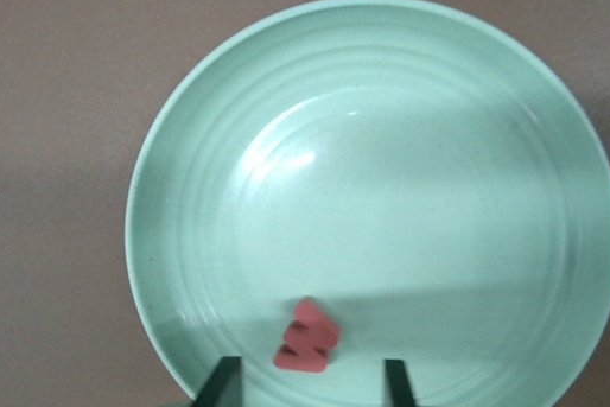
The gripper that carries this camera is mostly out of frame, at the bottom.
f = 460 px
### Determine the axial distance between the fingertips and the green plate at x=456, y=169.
~0.039 m.

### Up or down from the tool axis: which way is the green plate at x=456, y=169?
Up.

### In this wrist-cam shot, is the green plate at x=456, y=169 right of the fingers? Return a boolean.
True

